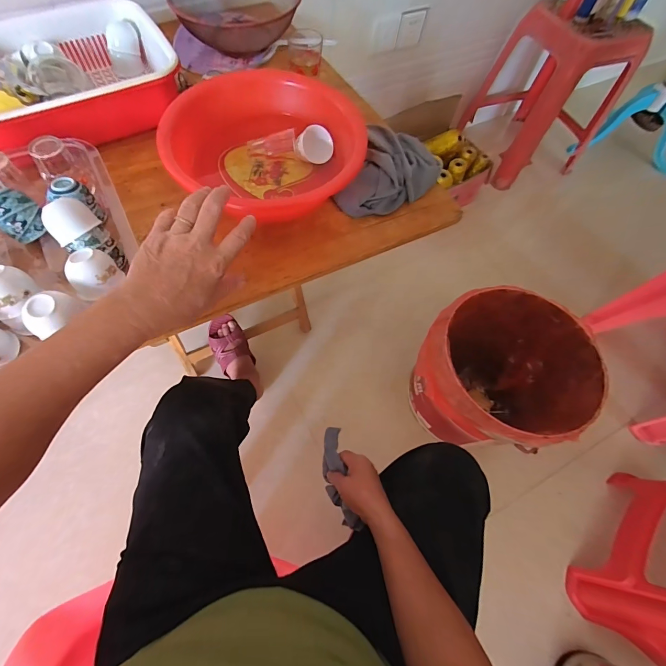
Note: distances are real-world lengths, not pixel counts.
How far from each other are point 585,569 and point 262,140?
1057mm

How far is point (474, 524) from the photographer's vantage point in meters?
0.482

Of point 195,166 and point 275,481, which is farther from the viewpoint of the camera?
point 275,481

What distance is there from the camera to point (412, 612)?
38.5cm

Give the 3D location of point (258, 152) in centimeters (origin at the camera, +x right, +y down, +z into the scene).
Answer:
(-11.2, -26.5, 49.4)

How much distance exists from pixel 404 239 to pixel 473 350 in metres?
0.620

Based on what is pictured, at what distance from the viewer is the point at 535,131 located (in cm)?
115.6

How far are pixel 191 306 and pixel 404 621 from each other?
401mm

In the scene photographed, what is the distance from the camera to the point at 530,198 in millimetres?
1669

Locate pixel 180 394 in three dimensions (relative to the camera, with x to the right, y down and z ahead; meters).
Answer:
(-0.212, 0.084, 0.460)

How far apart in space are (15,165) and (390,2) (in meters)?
0.955

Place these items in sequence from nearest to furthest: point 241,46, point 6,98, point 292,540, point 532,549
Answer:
point 6,98 → point 241,46 → point 292,540 → point 532,549

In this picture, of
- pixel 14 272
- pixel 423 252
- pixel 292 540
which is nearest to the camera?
pixel 14 272

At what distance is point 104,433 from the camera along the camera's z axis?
0.844 m

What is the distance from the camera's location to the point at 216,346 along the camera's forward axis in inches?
33.36

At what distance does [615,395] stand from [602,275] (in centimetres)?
37.9

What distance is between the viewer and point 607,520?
0.828 meters

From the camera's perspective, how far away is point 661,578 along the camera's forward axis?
0.833 m

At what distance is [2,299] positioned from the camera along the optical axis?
328mm

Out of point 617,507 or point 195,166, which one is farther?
point 617,507

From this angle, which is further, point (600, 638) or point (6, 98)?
point (600, 638)

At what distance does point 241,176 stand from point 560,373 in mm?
769

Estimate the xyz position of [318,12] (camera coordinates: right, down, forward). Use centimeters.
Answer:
(-4.2, -78.8, 83.5)
